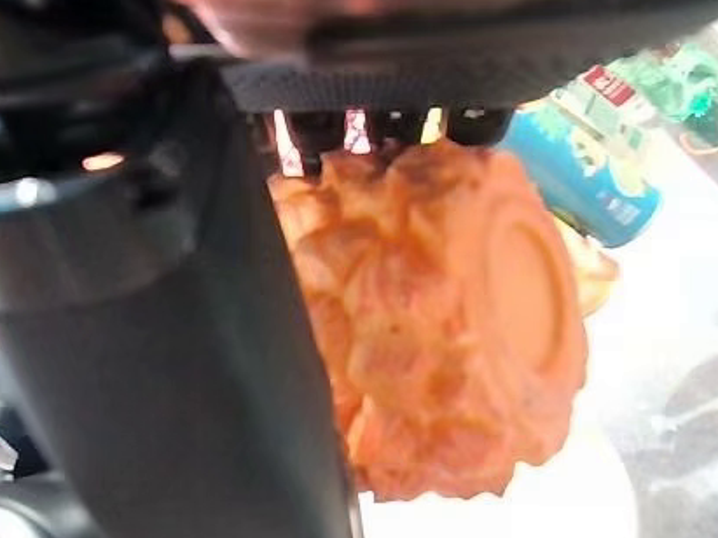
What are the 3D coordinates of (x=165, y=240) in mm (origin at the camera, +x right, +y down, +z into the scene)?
(-20, -3, 54)

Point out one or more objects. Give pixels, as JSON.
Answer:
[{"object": "blue can", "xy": [593, 170]}]

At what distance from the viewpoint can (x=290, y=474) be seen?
0.077m

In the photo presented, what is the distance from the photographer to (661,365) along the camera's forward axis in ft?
1.112

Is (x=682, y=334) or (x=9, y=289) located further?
(x=682, y=334)

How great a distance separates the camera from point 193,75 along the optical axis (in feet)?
0.174

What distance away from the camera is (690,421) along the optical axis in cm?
30.1

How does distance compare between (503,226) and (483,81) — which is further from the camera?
(503,226)

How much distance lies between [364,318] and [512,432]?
0.036 m

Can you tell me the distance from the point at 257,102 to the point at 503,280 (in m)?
0.058

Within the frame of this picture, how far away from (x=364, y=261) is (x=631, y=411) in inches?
11.83

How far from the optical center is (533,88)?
0.238ft

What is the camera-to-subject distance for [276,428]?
0.072 m

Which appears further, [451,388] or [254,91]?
[451,388]

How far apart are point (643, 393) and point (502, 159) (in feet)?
0.939

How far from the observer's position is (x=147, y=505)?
0.243 feet

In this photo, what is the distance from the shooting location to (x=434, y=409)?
0.332 feet

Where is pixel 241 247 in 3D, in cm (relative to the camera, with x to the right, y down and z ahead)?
(-1.4, -0.3, 6.2)
